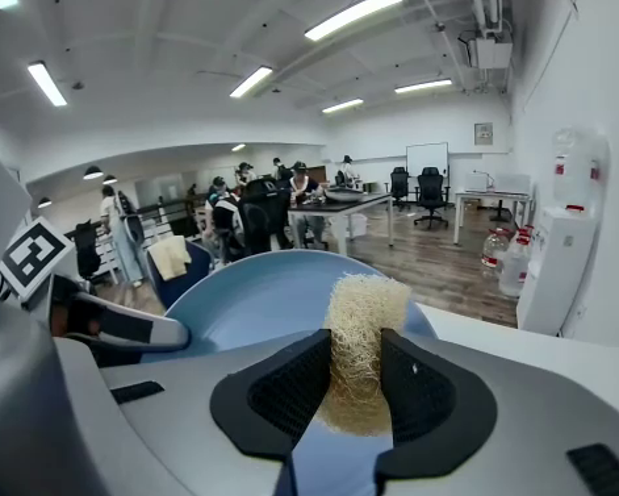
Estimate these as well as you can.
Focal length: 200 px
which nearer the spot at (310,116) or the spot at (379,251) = the spot at (379,251)
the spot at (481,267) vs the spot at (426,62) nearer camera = the spot at (481,267)
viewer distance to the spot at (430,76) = 3.05 m
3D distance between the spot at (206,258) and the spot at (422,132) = 5.67 m
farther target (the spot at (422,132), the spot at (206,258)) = the spot at (422,132)
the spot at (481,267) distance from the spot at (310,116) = 6.48 m
